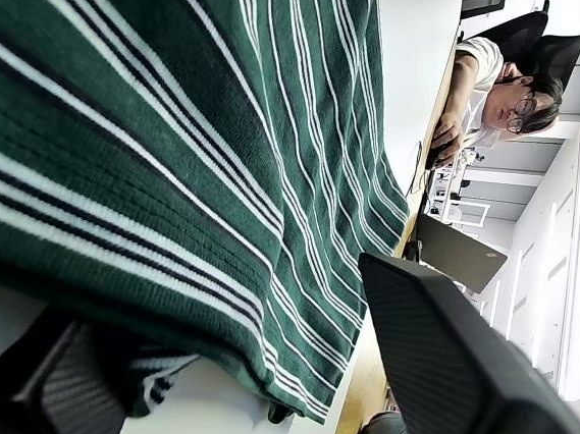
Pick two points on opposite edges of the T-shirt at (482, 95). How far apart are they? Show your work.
Physical size ≈ 39.3 cm
Endpoints: (479, 38), (486, 145)
Size in pixels = sqrt((486 - 479)^2 + (145 - 38)^2) = 107 px
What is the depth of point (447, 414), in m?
0.062
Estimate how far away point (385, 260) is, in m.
0.083
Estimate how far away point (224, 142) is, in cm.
8.4
